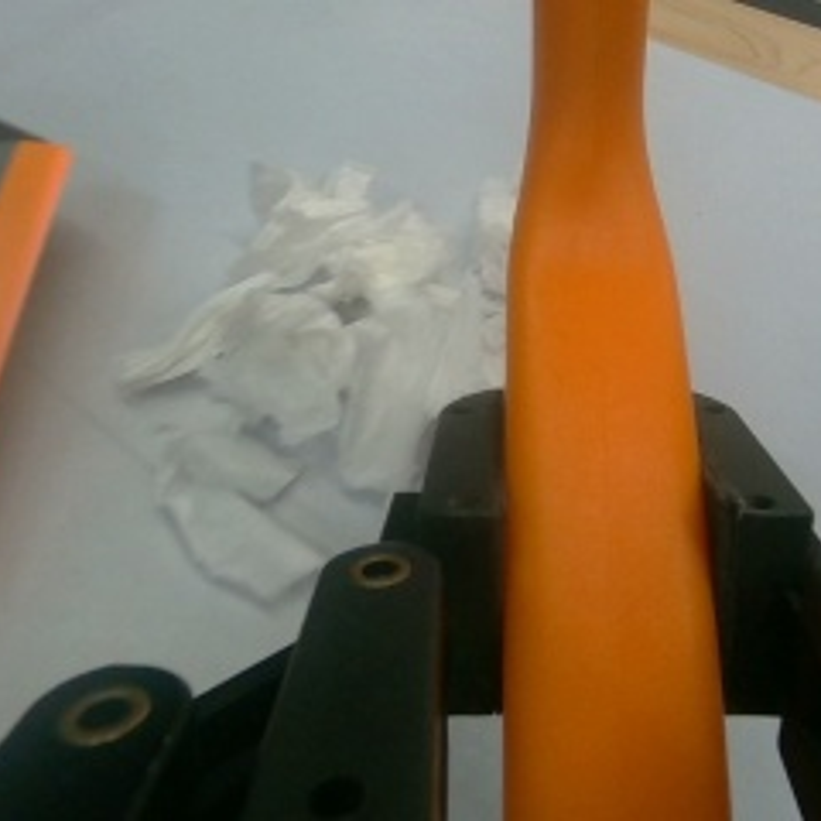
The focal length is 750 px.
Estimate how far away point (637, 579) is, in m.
0.078
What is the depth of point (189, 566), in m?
0.206
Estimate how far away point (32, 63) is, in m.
0.354
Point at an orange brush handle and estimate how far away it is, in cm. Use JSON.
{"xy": [614, 692], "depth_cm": 7.3}
